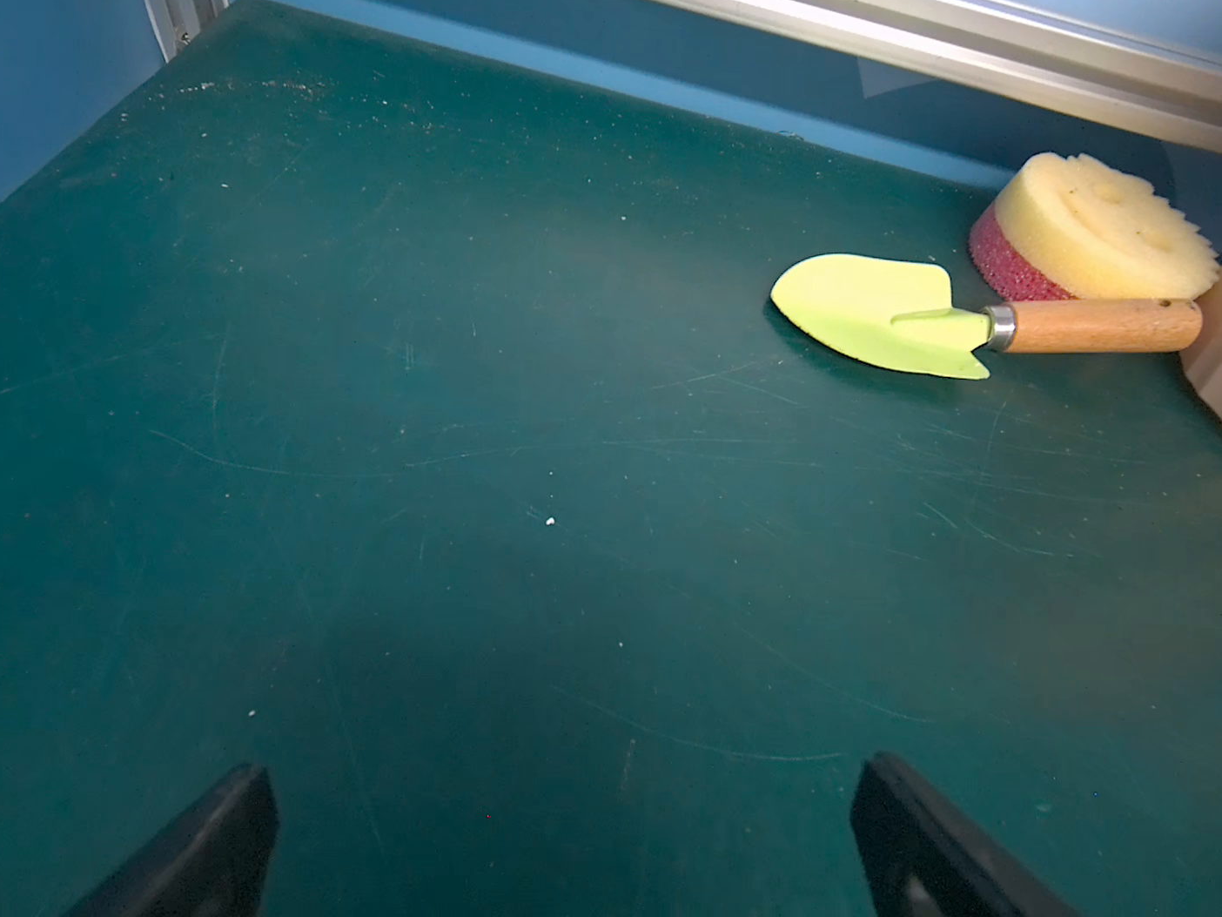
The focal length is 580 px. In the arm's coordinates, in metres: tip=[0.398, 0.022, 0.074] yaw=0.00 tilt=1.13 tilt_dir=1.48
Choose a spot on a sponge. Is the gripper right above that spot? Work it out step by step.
Sponge: pixel (1096, 232)
Where the gripper would land: (518, 822)
Offset right in the image ≈ 0.266 m
Offset up in the image ≈ 0.227 m
Image right, in the arm's axes = (cos(yaw), sin(yaw)) = (cos(0.00), sin(0.00)) = (1.000, 0.000)
Image up, in the arm's axes = (-sin(yaw), cos(yaw)) = (0.000, 1.000)
Move = offset right × image right + offset up × image up = 0.266 × (1.000, 0.000) + 0.227 × (0.000, 1.000) = (0.266, 0.227) m
Target = tip + move = (0.398, 0.022) + (0.266, 0.227) = (0.664, 0.249) m
Length of the move = √(0.266² + 0.227²) = 0.350 m
Lined up (within 0.02 m)? 0.350 ≥ 0.02, so no
